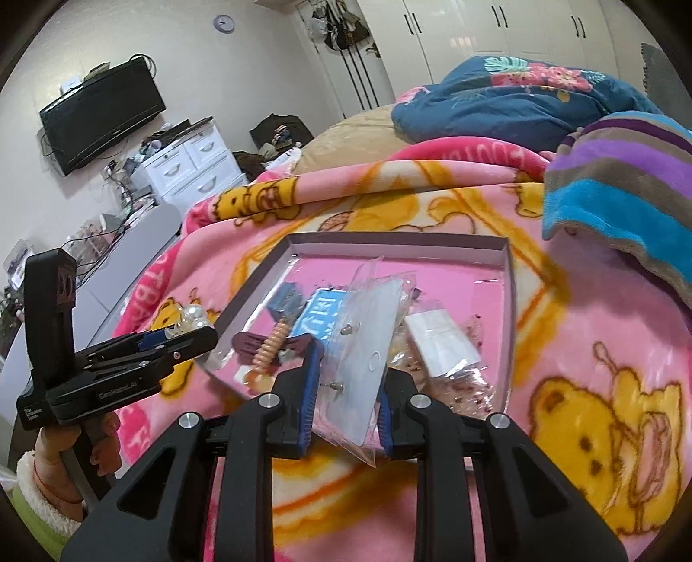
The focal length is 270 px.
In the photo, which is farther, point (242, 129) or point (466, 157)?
point (242, 129)

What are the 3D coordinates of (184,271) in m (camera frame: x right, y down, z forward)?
(-0.324, -0.028, 0.465)

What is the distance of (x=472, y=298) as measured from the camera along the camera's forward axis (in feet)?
0.823

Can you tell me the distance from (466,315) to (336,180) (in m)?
0.321

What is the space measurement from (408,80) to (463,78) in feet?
6.763

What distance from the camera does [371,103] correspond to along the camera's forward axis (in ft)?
8.687

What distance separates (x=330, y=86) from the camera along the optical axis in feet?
8.640

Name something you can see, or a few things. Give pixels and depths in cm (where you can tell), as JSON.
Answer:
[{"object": "maroon hair clip", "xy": [246, 343], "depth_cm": 28.5}, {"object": "tray", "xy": [508, 302], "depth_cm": 21.2}, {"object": "white earring card", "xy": [358, 346]}, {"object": "peach spiral hair tie", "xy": [270, 352]}, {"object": "wall-mounted television", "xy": [101, 115]}]

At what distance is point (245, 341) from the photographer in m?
0.285

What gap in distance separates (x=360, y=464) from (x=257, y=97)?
266.2cm

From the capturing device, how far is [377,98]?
2565 mm

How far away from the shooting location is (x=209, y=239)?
1.585 feet

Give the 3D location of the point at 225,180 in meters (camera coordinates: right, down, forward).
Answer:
(-0.718, -0.631, 1.402)

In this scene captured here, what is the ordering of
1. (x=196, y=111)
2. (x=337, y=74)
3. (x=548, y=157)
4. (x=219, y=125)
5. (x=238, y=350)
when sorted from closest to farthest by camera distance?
(x=238, y=350)
(x=548, y=157)
(x=196, y=111)
(x=219, y=125)
(x=337, y=74)

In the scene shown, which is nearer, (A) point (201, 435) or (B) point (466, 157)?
(A) point (201, 435)

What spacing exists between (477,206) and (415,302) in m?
0.197

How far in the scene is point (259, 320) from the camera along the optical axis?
1.082 ft

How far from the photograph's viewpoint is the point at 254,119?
76.16 inches
